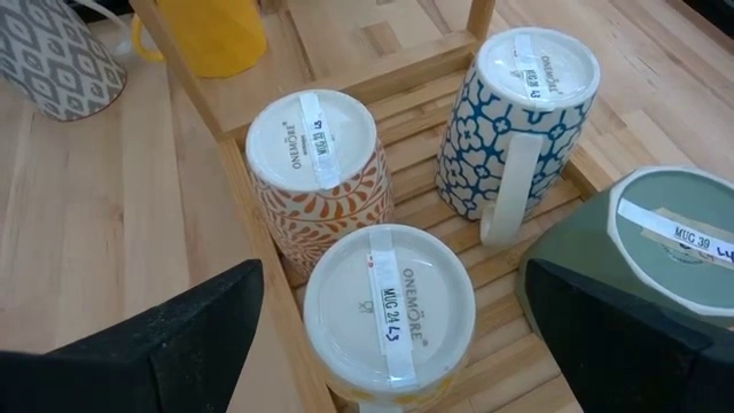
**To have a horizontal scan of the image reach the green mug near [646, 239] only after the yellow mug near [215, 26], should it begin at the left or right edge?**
left

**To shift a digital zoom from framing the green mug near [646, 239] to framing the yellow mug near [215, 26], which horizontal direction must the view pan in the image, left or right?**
left

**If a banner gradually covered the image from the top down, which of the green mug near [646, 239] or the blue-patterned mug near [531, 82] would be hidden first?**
the blue-patterned mug

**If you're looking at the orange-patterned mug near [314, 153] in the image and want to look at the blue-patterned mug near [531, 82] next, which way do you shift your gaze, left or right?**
right

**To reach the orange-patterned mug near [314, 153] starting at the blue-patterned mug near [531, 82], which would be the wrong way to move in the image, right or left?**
right

